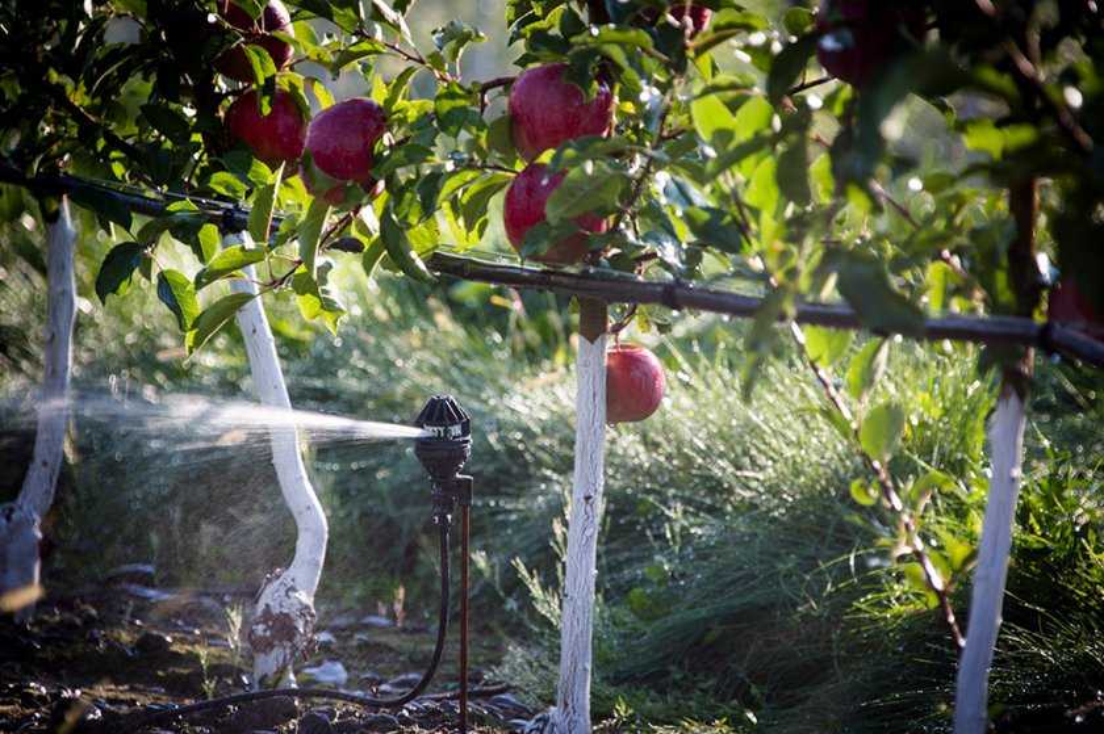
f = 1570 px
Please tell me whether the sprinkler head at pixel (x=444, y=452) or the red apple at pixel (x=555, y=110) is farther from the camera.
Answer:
Farther: the sprinkler head
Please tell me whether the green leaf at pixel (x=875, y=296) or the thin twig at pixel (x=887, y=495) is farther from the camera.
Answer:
Farther: the thin twig
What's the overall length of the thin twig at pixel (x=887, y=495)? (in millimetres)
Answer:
My estimate is 268 mm.
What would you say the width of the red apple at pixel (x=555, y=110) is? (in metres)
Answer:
0.076 m, roughly.
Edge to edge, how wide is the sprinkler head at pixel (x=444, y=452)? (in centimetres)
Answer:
Approximately 4.8 cm.
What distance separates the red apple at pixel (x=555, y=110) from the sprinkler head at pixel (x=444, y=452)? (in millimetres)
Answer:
Somewhere around 330 mm.
